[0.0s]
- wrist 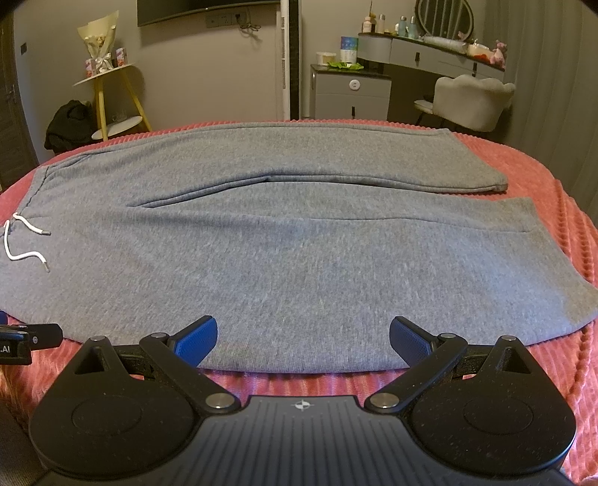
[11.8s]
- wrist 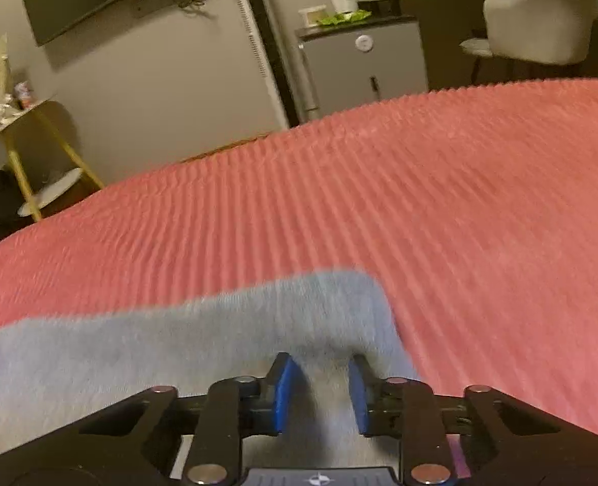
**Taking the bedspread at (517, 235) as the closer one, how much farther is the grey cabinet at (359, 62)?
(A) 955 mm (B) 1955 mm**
A

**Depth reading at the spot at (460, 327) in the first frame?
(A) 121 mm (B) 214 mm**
B

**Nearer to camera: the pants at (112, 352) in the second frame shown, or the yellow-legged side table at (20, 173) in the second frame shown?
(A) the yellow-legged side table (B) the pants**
B

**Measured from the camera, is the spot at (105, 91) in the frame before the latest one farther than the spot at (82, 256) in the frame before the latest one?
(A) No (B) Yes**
B

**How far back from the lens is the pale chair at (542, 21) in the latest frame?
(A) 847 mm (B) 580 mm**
A

